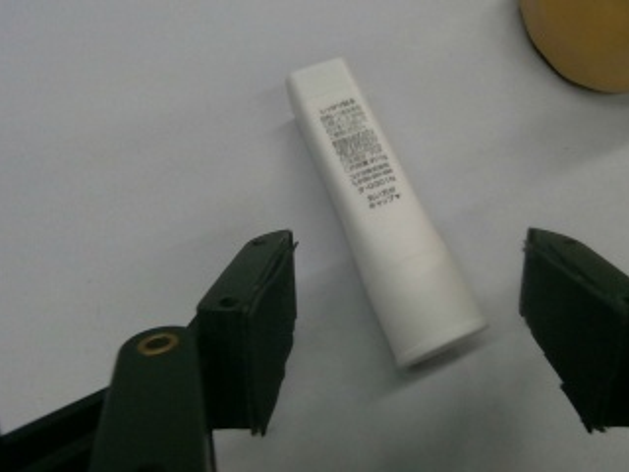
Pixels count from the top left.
Horizontally in the photo, is the path from the white tube at <415, 288> to the tan cup at <622, 44> to the right or to the left?
Right.
Is a finger opening of 1 cm wide enough for the white tube at <415, 288>? Answer yes or no.
No.
Which direction in the image, down or up, should the white tube at <415, 288> be moved toward the tan cup at <622, 44>?
Up.
